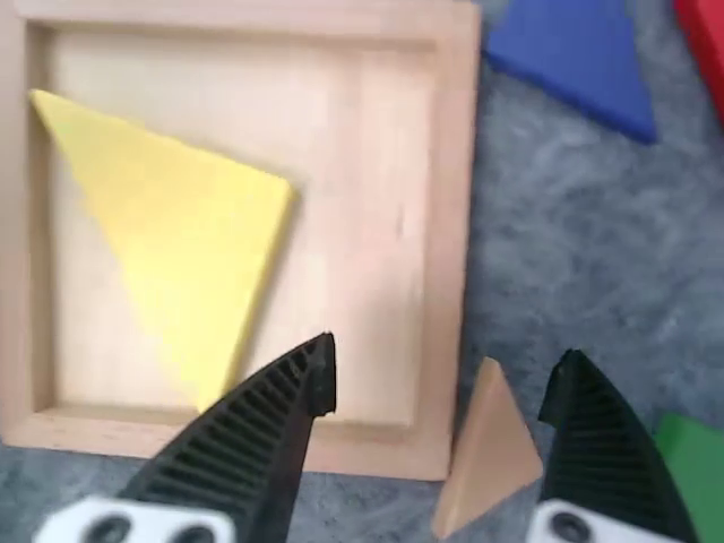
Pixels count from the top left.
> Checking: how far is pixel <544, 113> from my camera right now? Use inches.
Its depth is about 5.3 inches.
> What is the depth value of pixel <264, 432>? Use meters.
0.091 meters or so.
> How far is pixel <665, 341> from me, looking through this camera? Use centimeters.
Around 14.1 centimeters.
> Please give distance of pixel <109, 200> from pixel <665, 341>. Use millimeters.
That's roughly 155 millimeters.
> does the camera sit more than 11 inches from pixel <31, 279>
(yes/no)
No.
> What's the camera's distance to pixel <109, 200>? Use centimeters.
Somewhere near 13.6 centimeters.
